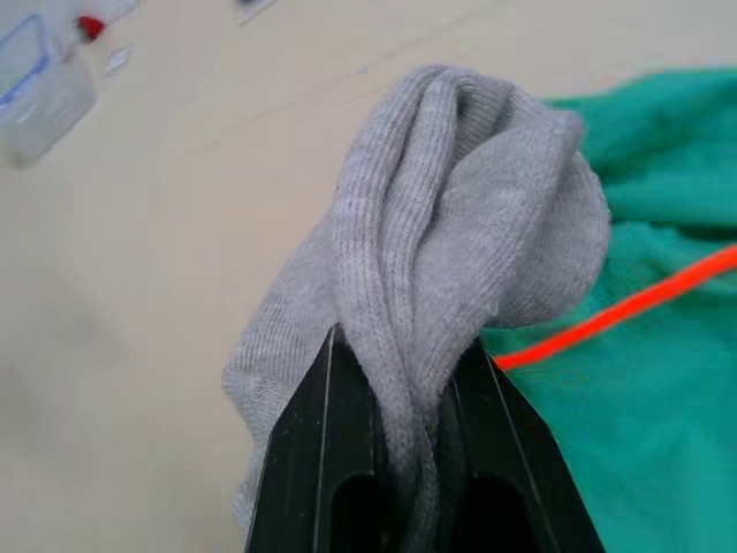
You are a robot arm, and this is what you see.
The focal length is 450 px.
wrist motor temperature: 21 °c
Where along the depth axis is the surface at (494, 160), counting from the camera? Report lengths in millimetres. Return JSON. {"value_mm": 83}
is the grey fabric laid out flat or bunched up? bunched up and folded over
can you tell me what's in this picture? a black gripper holds a bunched grey knit cloth over a pale surface, with green fabric and a bright orange-red strip on the right and a clear container with a blue edge in the top left corner.
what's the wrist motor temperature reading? the wrist motor is reading 21 °c.
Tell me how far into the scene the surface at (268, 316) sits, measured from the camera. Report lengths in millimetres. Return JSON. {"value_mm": 116}
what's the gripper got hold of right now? it's pinching a piece of grey ribbed knit fabric between its black fingers.
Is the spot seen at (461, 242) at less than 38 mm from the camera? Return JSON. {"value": false}
